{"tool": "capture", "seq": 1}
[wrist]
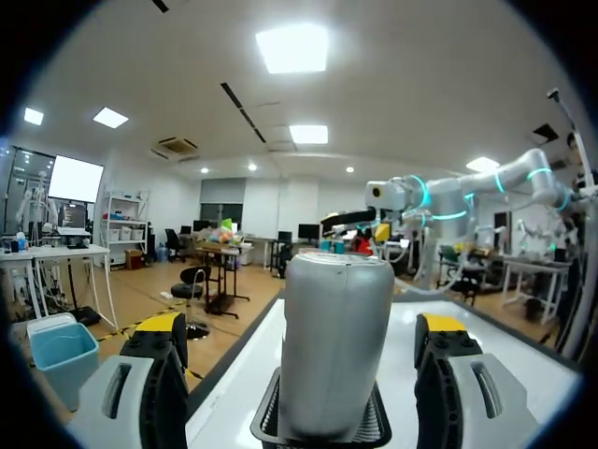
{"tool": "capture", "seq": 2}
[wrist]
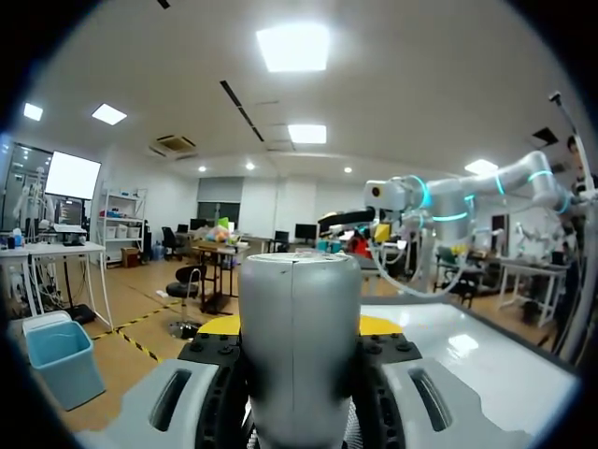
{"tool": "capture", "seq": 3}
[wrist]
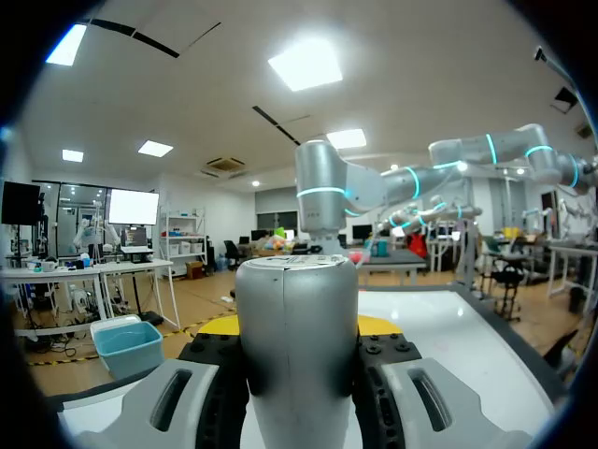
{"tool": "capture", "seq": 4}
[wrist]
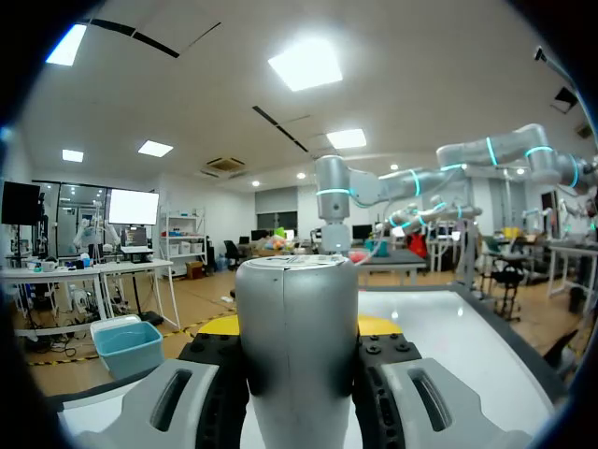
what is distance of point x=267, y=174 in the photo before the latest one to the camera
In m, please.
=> 4.71 m.
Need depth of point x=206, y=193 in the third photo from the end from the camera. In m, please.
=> 5.03 m.
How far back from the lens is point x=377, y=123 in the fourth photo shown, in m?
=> 2.58 m.
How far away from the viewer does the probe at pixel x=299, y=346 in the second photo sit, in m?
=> 0.06 m.
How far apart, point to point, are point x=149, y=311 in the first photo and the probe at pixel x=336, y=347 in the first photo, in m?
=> 2.44 m.
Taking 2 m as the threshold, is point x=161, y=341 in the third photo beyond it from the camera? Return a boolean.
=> False
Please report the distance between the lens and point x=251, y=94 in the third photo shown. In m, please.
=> 1.87 m.
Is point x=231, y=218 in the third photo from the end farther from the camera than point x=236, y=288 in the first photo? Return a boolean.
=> True
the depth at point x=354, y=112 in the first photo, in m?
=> 2.30 m.
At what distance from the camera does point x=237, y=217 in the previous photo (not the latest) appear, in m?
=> 5.74 m.
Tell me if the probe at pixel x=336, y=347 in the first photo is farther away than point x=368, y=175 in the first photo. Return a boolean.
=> False
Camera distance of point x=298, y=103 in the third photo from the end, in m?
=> 2.20 m.
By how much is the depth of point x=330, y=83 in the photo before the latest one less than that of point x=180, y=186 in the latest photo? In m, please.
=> 2.45 m.
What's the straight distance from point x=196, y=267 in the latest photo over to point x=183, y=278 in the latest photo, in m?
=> 0.41 m.
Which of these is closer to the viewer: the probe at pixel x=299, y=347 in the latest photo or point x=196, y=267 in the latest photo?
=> The probe at pixel x=299, y=347 in the latest photo.
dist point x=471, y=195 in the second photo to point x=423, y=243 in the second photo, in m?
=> 1.85 m.
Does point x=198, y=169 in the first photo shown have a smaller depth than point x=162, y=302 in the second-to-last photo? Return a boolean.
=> False
